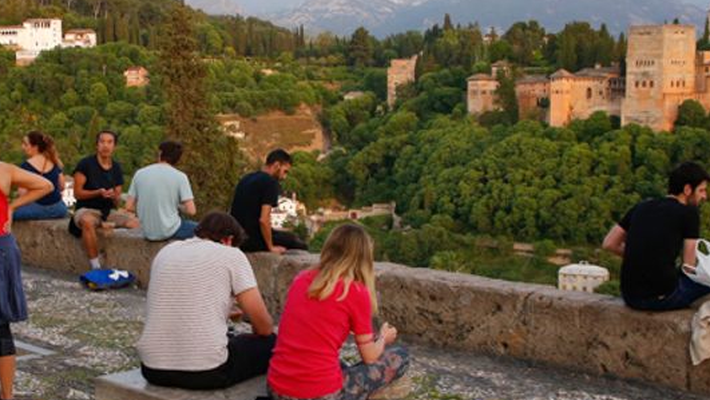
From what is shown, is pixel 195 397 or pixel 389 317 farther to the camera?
pixel 389 317

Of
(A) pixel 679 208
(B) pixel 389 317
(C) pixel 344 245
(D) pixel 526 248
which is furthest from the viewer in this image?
(D) pixel 526 248

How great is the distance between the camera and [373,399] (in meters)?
4.30

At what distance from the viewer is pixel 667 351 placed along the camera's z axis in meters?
6.26

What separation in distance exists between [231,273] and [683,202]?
3.06m

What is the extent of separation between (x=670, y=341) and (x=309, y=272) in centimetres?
285

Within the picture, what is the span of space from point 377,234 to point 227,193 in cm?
2641

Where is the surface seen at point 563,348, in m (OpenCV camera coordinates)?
(1.21, 0.88, 6.71)

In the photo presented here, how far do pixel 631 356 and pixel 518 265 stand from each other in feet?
221

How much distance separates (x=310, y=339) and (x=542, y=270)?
7061 cm

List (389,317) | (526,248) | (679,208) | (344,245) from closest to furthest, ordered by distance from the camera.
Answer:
(344,245), (679,208), (389,317), (526,248)

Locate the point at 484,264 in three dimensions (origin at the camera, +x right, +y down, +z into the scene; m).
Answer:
(8.24, 4.24, 73.39)

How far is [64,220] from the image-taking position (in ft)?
34.1

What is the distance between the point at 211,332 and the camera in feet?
14.3

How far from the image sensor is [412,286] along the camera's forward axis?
738cm

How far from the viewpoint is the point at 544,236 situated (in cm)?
8221

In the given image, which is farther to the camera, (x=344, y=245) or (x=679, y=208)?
(x=679, y=208)

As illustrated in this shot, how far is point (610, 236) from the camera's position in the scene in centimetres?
670

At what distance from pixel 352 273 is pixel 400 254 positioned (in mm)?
68584

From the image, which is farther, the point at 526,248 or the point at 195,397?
the point at 526,248

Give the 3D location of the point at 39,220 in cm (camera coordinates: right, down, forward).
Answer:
(-308, 19, 1040)

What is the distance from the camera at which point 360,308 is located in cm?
414

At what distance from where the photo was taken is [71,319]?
780 centimetres
